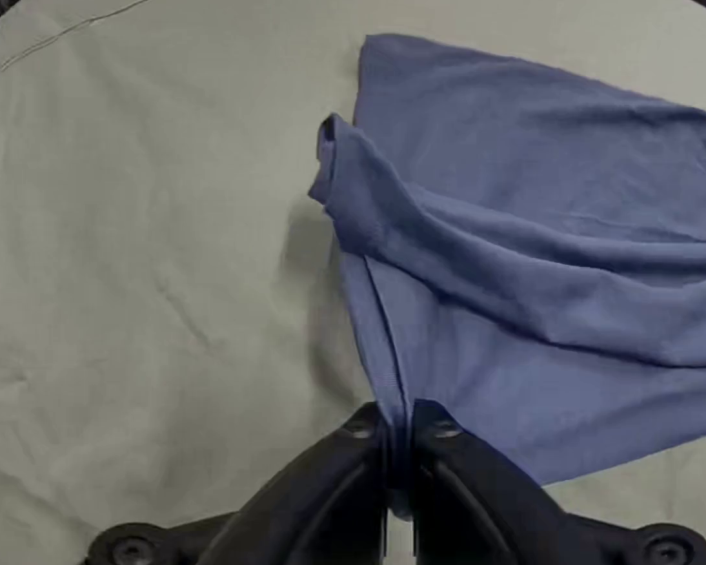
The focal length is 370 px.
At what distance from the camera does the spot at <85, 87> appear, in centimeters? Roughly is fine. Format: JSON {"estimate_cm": 24}
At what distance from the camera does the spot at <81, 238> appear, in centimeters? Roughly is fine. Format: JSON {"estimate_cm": 18}
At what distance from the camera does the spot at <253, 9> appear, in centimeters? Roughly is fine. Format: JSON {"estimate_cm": 28}
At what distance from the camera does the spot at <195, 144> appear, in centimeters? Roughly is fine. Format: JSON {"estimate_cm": 21}
